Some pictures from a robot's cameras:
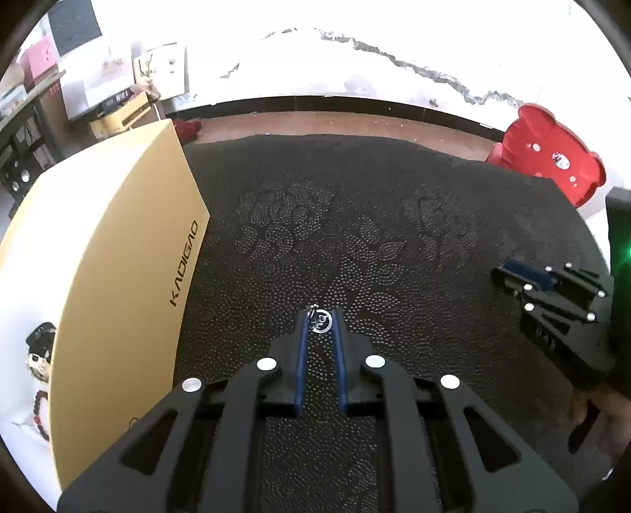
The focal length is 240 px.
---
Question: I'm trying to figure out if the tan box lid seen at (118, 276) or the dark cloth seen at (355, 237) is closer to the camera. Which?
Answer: tan box lid

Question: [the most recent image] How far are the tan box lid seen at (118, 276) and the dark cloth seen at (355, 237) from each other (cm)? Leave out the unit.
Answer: 18.2

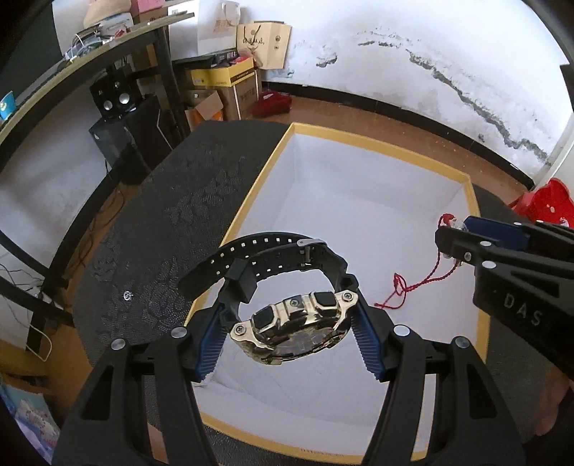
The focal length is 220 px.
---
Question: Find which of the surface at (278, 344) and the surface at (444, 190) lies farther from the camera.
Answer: surface at (444, 190)

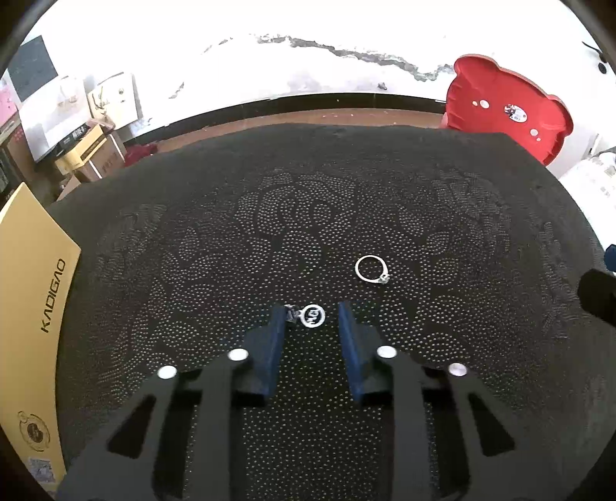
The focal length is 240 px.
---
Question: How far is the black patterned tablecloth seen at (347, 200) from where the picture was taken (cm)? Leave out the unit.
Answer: 17.7

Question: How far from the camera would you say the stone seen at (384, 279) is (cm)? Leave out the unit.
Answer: 13.5

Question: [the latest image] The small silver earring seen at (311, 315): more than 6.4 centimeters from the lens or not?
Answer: Yes

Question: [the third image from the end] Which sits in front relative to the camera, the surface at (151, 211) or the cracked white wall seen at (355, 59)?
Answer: surface at (151, 211)

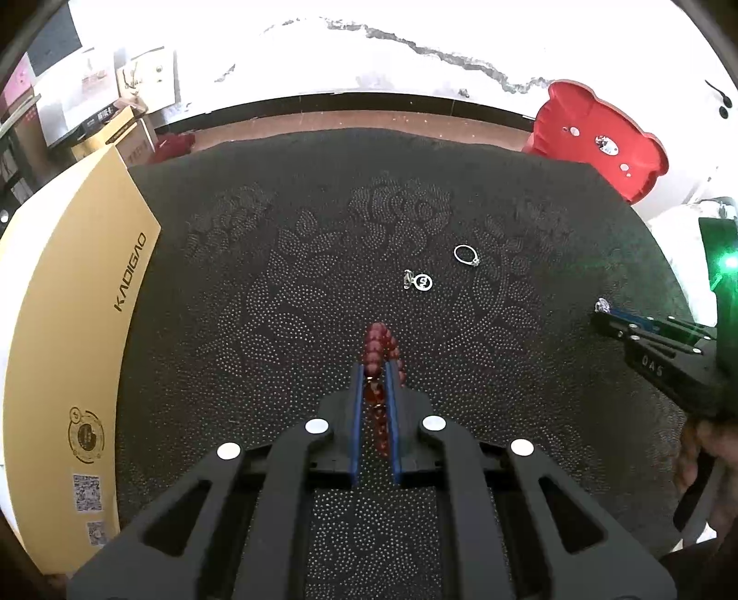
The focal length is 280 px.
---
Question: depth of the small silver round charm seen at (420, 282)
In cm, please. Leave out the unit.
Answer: 20.2

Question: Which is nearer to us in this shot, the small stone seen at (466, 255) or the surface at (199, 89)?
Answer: small stone seen at (466, 255)

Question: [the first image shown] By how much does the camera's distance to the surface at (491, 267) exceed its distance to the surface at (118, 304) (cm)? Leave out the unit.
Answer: 10.2

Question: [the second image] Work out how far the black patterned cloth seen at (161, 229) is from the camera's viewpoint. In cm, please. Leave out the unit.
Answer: 30.0

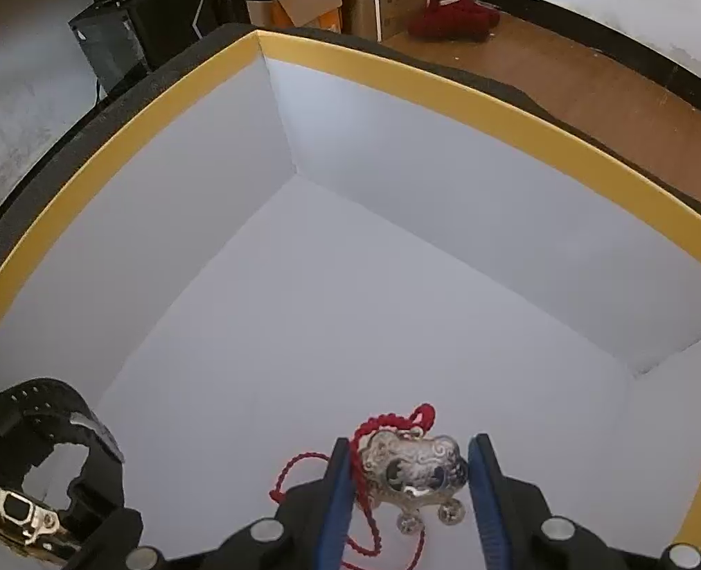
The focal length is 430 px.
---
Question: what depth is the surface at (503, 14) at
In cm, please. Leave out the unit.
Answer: 121.9

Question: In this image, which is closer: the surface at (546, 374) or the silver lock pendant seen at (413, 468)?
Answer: silver lock pendant seen at (413, 468)

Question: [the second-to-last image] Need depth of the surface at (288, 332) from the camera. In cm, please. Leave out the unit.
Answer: 17.9

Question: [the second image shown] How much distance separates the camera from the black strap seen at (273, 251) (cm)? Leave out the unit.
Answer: 11.6

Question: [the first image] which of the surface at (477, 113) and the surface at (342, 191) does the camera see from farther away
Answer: surface at (477, 113)

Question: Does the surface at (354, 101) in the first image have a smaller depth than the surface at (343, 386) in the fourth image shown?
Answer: No

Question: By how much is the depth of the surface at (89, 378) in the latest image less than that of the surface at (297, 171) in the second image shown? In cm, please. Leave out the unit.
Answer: 12.0

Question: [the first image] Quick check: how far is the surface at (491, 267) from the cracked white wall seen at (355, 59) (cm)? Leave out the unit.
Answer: 135.7

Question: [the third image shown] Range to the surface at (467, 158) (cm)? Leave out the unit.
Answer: 21.2

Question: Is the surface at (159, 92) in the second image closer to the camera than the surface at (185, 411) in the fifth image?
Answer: No

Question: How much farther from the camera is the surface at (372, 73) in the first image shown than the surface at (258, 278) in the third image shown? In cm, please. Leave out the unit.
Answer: 91.8

